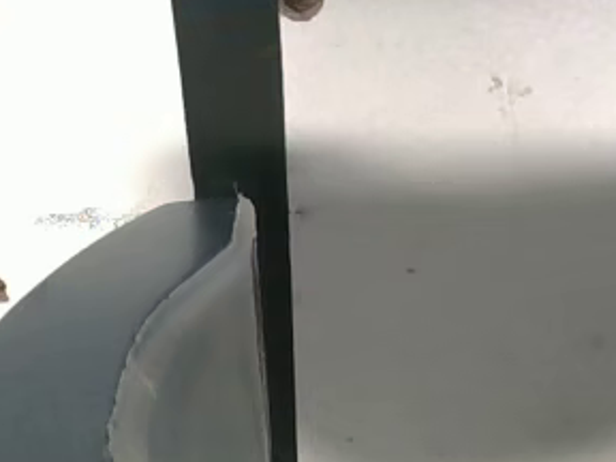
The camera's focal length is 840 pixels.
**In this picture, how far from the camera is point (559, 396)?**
20.1 centimetres

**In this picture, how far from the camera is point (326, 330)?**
19.5 centimetres

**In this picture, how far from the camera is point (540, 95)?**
16.3 centimetres

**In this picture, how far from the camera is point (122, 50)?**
16.3 centimetres

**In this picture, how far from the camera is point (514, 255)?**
18.1 centimetres

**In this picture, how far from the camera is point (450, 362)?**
19.8 centimetres

